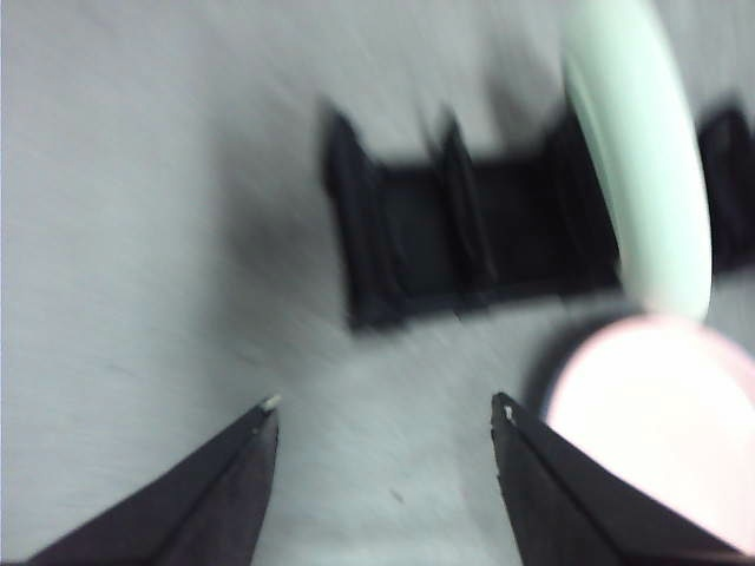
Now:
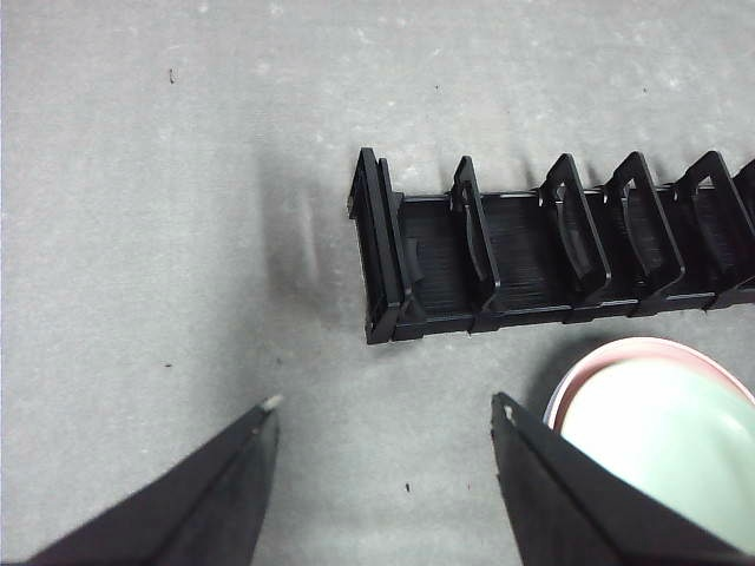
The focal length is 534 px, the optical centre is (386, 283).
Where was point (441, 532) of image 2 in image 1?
[435, 541]
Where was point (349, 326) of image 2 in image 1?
[326, 315]
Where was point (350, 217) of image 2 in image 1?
[324, 192]
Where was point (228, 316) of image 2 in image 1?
[187, 311]
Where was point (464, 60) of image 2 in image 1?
[448, 3]
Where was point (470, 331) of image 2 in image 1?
[460, 317]
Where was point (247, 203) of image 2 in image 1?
[204, 178]
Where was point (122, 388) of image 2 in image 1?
[68, 400]
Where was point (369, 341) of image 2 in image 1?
[350, 333]
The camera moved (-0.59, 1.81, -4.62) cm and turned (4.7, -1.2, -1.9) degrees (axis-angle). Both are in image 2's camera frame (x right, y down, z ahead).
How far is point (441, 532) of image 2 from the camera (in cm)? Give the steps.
In image 1: (435, 541)
Lens distortion: small
Corrected for the turn = (435, 541) rotated by (-4.7, 1.2, 1.9) degrees = (439, 600)
Shift in y = 600 - 532 = 68 px
Pixels from centre = 600 - 283 = 317 px
Depth = (focal length * move down - pixels from centre * move ahead) / shift = (534 * 1.81 - 317 * (-4.62)) / 68 = (966.54 - (-1464.54)) / 68 = 2431.08 / 68 = 35.8 cm
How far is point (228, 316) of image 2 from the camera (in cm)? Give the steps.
In image 1: (187, 311)
Lens distortion: small
Corrected for the turn = (187, 311) rotated by (-4.7, 1.2, 1.9) degrees = (197, 348)
Shift in y = 348 - 316 = 32 px
Pixels from centre = 348 - 283 = 65 px
Depth = (focal length * move down - pixels from centre * move ahead) / shift = (534 * 1.81 - 65 * (-4.62)) / 32 = (966.54 - (-300.3)) / 32 = 1266.84 / 32 = 39.6 cm
